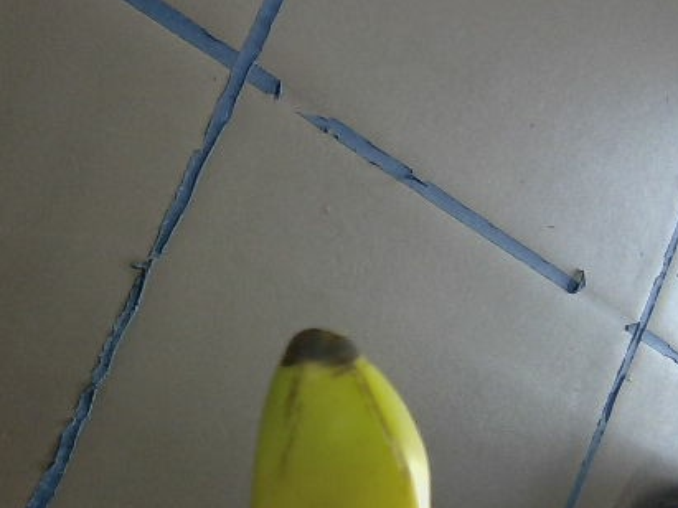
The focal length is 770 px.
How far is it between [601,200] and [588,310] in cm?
8.0

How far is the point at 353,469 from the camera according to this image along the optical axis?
141 millimetres

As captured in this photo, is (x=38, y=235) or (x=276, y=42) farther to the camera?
(x=276, y=42)

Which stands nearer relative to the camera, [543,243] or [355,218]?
[355,218]

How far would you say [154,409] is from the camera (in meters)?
0.377

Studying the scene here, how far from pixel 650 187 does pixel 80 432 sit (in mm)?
448

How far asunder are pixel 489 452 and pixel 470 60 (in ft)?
0.853

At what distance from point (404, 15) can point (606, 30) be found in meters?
0.178

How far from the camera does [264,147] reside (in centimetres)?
39.4

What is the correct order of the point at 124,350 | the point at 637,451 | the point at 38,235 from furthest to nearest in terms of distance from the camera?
1. the point at 637,451
2. the point at 124,350
3. the point at 38,235

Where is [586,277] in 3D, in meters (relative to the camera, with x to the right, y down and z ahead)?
(0.177, 0.017, 0.560)

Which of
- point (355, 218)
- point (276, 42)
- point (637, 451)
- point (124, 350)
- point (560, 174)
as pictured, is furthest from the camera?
point (637, 451)

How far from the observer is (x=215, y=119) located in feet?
1.230

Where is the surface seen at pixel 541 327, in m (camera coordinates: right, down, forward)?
(0.141, 0.051, 0.540)

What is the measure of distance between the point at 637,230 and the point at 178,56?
38.3 centimetres

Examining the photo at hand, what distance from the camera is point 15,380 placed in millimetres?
336

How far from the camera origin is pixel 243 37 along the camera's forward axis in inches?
14.87

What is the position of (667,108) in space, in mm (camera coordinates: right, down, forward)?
(245, -109, 587)

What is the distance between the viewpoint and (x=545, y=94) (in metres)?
0.509

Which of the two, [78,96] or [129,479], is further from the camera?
[129,479]

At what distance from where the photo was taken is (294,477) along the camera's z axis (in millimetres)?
147

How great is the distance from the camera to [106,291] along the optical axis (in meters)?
0.355

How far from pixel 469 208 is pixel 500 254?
0.043 metres
